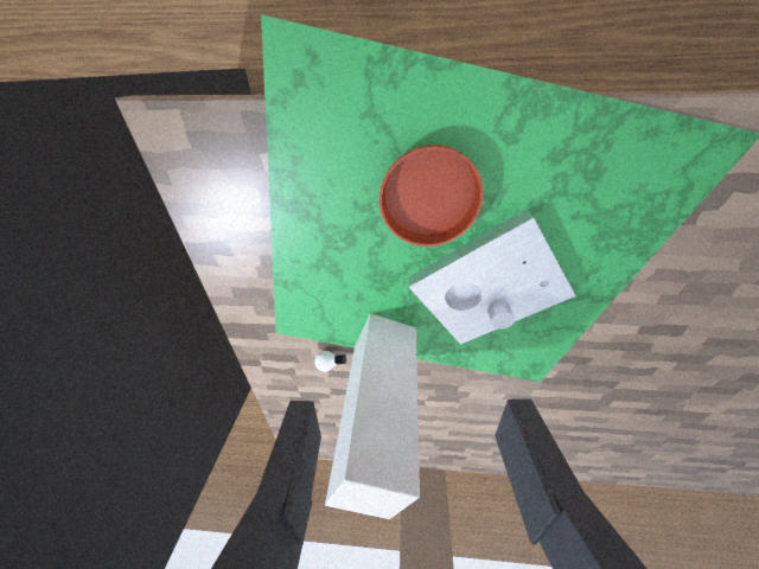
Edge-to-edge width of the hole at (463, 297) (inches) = 1.6
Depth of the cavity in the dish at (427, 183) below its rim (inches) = 0.6
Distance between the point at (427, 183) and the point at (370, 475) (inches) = 10.1
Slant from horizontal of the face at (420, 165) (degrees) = 0
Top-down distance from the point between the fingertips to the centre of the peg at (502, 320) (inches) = 6.3
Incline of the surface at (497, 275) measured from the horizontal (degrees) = 0
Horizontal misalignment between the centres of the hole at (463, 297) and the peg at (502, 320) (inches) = 1.8
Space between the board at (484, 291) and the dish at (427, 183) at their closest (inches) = 0.9
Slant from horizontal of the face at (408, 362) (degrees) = 90
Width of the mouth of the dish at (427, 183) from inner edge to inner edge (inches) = 3.4
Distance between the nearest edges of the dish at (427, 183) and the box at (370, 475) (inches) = 4.9
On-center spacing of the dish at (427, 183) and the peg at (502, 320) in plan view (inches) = 6.1
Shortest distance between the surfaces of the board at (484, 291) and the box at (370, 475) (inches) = 1.6
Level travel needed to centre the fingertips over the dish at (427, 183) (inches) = 0.8
